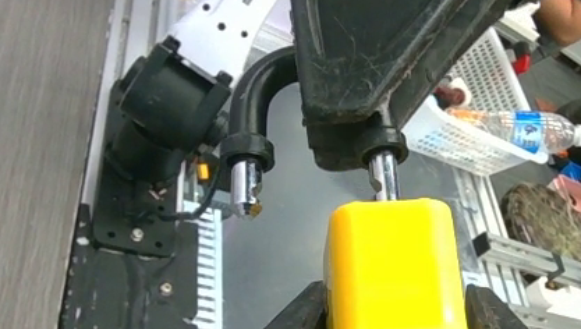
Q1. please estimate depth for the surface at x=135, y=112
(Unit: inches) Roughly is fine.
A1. I'd say 20 inches.

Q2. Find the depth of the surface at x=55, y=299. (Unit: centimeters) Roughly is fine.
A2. 50 centimeters or so.

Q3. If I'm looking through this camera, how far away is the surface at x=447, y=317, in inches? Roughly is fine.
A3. Its depth is about 4 inches.

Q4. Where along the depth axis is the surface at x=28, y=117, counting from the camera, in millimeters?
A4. It's about 594 millimeters away.

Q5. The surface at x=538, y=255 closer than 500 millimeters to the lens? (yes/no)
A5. No

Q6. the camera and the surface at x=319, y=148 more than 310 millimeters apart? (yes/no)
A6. No

